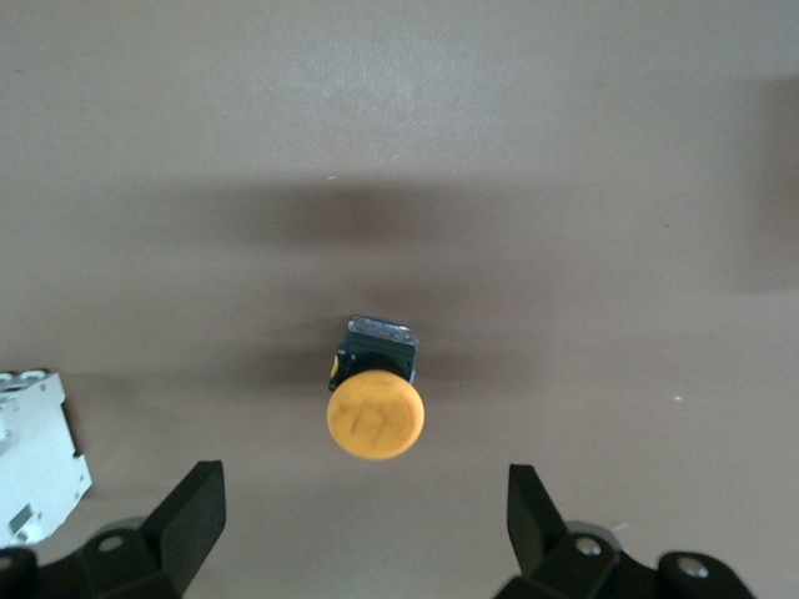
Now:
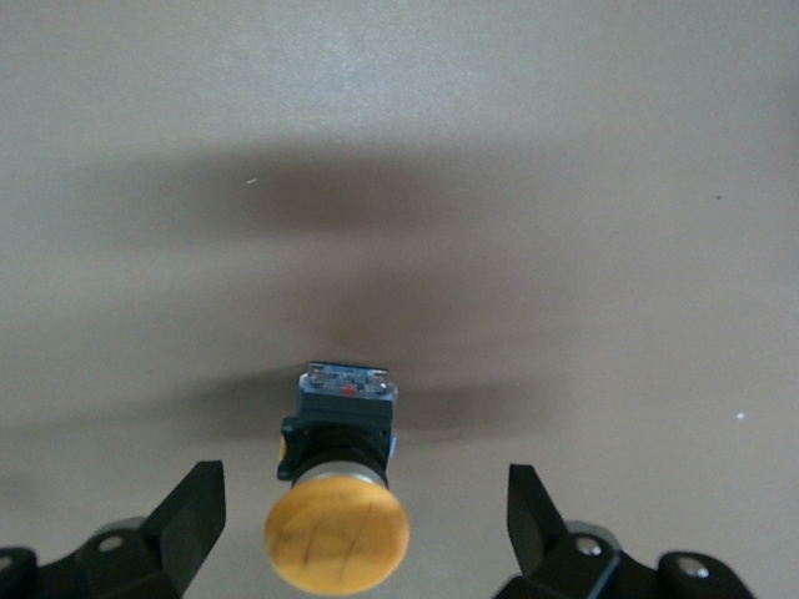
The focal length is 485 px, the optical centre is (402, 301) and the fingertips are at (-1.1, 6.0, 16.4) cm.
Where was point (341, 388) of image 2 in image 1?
[378, 333]
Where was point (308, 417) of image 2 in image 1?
[355, 347]
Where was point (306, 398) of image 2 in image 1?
[353, 335]
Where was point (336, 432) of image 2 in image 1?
[374, 357]
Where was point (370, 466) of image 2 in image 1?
[400, 376]
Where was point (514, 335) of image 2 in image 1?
[507, 317]
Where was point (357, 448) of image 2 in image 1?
[389, 367]
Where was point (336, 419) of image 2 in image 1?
[374, 350]
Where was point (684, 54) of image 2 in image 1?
[649, 120]
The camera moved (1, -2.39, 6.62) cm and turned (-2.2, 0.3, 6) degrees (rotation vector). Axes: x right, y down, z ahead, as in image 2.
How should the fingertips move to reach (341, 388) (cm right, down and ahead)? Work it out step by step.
In image 1: (378, 333)
Lens distortion: small
Corrected for the turn = (378, 333) rotated by (2.2, -0.3, -6) degrees = (378, 317)
Shift in y = 317 − 388 = -71 px
Pixels from centre = 317 − 301 = 16 px
Depth = (focal length × move down − pixels from centre × move ahead) / shift = (485 × (-2.39) − 16 × 6.62) / (-71) = (-1159.15 − 105.92) / (-71) = -1265.07 / (-71) = 17.8 cm
Right of the camera = (x − centre x) × depth / focal length = (341 − 402) × 17.8 / 485 = -2.2 cm
Down from the camera = (y − centre y) × depth / focal length = (388 − 301) × 17.8 / 485 = 3.2 cm
From the fingertips = (right, down, depth) − fingertips = (-2.2, 3.2, 17.8) − (-1.1, 6.0, 16.4) = (-1.1, -2.8, 1.4) cm
Between the fingers? no
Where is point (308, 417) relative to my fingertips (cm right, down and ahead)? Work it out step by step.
In image 1: (355, 347)
Lens distortion: small
Corrected for the turn = (355, 347) rotated by (2.2, -0.3, -6) degrees = (357, 333)
Shift in y = 333 − 417 = -84 px
Pixels from centre = 333 − 301 = 32 px
Depth = (focal length × move down − pixels from centre × move ahead) / shift = (485 × (-2.39) − 32 × 6.62) / (-84) = (-1159.15 − 211.84) / (-84) = -1370.99 / (-84) = 16.3 cm
Right of the camera = (x − centre x) × depth / focal length = (308 − 402) × 16.3 / 485 = -3.2 cm
Down from the camera = (y − centre y) × depth / focal length = (417 − 301) × 16.3 / 485 = 3.9 cm
From the fingertips = (right, down, depth) − fingertips = (-3.2, 3.9, 16.3) − (-1.1, 6.0, 16.4) = (-2.1, -2.1, -0.1) cm
Between the fingers? no
